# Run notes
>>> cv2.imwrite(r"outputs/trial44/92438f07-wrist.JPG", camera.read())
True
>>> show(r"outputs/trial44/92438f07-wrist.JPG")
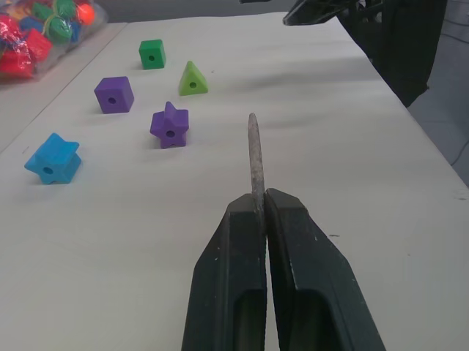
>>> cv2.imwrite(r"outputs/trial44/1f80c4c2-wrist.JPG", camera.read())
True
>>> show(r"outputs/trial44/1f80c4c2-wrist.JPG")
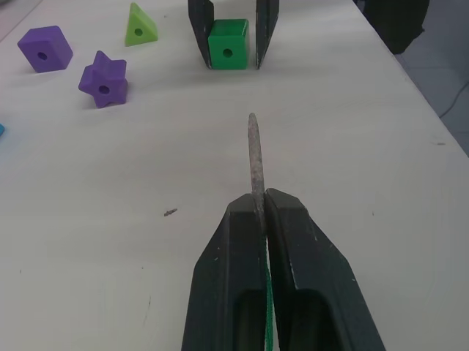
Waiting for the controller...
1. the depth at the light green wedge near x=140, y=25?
Estimated at 0.276 m.
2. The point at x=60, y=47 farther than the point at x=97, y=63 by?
0.053 m.
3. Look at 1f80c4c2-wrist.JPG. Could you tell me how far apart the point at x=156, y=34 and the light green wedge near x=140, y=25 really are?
It comes to 0.017 m.
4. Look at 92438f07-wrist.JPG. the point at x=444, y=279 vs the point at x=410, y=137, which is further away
I'd go with the point at x=410, y=137.
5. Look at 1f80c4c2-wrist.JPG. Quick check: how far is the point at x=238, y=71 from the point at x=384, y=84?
Roughly 0.110 m in a straight line.
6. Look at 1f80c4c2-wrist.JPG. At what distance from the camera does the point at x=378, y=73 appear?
Somewhere near 0.216 m.
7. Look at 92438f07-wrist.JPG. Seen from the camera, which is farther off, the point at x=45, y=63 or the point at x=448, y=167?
The more distant is the point at x=45, y=63.
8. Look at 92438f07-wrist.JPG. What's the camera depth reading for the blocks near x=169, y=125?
0.245 m.
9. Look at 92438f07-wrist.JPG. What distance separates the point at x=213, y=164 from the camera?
It's 0.239 m away.
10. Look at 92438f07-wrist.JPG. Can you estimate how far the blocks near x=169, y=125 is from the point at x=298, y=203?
0.185 m or so.
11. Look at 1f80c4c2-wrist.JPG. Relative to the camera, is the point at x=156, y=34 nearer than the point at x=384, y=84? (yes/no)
no
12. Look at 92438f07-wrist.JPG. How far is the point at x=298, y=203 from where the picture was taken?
It's 0.082 m away.
